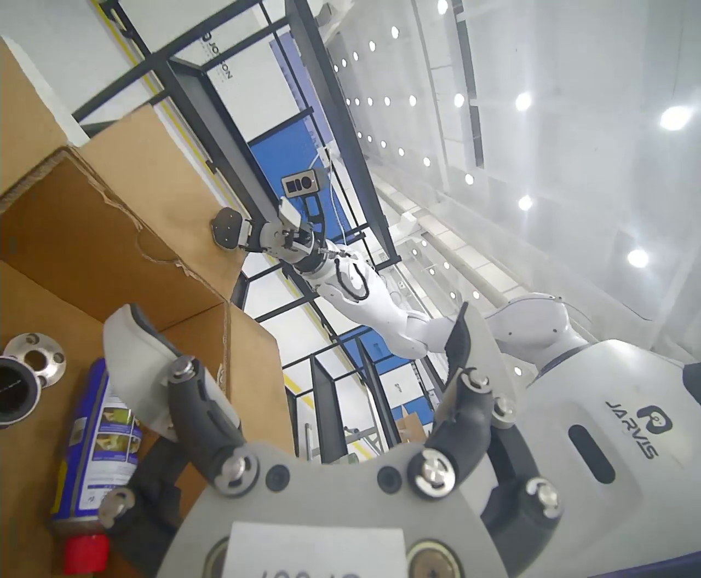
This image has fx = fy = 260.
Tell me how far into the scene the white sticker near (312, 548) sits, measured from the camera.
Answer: ~5 cm.
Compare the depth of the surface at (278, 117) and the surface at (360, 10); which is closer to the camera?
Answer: The surface at (278, 117).
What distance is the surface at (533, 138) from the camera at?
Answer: ~377 cm.
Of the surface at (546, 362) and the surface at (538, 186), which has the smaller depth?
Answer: The surface at (546, 362).
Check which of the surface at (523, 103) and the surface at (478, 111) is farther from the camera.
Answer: The surface at (478, 111).
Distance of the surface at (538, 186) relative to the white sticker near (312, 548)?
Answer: ~550 cm.
